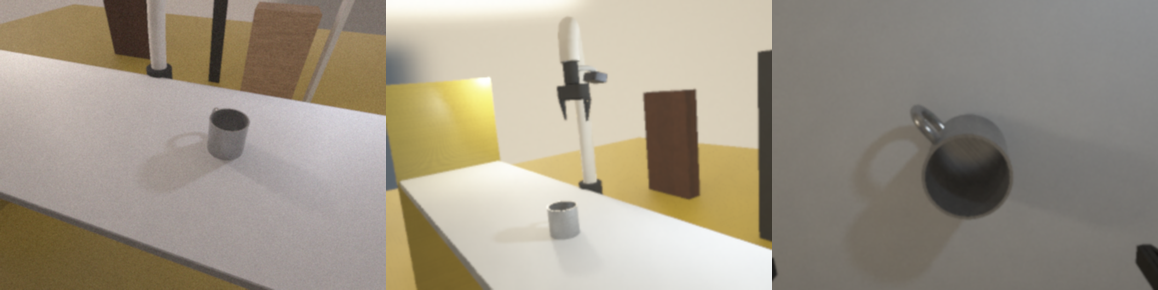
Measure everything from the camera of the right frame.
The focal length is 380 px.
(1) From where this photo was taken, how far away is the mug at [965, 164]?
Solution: Approximately 40.8 cm.
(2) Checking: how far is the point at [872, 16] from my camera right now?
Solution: Approximately 37.0 cm.
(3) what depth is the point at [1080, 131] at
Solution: Approximately 39.7 cm.
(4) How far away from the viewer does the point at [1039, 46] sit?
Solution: Approximately 37.3 cm.
